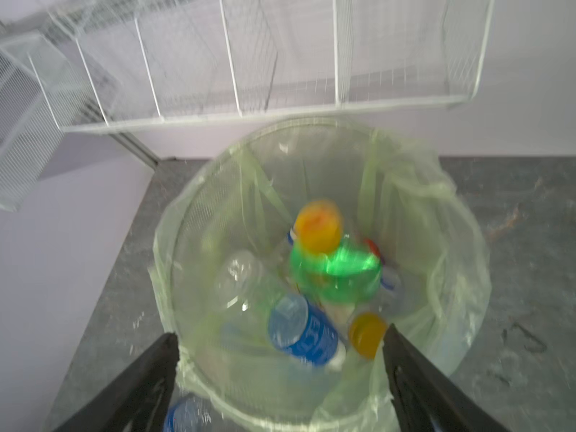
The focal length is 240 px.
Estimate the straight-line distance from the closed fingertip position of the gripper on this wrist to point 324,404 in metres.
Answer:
0.113

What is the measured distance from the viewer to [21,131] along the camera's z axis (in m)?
0.378

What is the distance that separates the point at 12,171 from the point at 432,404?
58.2cm

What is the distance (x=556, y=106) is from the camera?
370 mm

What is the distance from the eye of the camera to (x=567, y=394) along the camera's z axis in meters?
0.337

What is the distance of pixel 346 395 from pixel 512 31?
1.385 feet

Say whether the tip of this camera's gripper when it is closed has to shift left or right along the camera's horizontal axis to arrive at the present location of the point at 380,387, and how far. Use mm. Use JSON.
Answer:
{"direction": "right", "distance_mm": 62}

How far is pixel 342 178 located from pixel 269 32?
0.233 m

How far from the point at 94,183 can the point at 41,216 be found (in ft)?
0.442

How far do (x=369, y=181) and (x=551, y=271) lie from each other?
1.141 feet

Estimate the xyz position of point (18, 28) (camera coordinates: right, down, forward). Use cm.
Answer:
(-48.5, -31.4, 41.0)

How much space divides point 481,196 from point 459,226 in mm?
368

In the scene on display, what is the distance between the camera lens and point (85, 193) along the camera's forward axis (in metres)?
0.616

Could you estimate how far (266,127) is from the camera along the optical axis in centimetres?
27.9

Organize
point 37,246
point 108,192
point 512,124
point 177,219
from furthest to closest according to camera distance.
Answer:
point 108,192
point 37,246
point 512,124
point 177,219

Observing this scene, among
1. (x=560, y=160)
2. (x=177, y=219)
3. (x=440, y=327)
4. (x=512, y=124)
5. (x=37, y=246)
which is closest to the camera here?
(x=440, y=327)

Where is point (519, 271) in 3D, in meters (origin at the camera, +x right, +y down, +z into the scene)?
(0.367, 0.082, 0.399)

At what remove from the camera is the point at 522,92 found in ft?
1.186

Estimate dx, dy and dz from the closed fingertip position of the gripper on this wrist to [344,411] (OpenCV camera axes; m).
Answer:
(0.040, 0.070, 0.064)

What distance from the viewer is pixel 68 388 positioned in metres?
0.552

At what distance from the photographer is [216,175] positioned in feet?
0.932

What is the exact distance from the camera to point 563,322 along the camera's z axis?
1.190 feet

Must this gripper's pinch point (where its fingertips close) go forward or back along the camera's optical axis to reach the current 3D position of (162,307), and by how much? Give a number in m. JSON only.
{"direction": "forward", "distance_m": 0.121}

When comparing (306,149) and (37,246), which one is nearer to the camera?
(306,149)

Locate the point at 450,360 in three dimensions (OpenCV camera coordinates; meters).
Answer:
(0.099, 0.083, 0.155)

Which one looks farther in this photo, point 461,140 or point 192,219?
point 461,140

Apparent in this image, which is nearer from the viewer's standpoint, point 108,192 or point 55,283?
point 55,283
